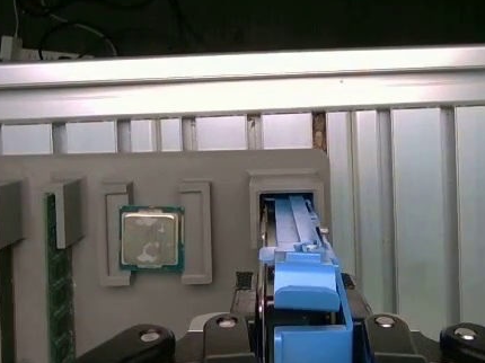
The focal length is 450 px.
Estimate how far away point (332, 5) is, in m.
1.098
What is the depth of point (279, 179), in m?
0.247
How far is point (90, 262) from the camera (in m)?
0.263
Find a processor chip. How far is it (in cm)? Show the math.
Pixel: (151, 240)
Endpoints: (121, 238), (181, 238)
Apparent span = 181 - 121 = 60 px
Actual span: about 3.4 cm
Depth = focal length * actual span / apparent span = 450 * 3.4 / 60 = 25.5 cm
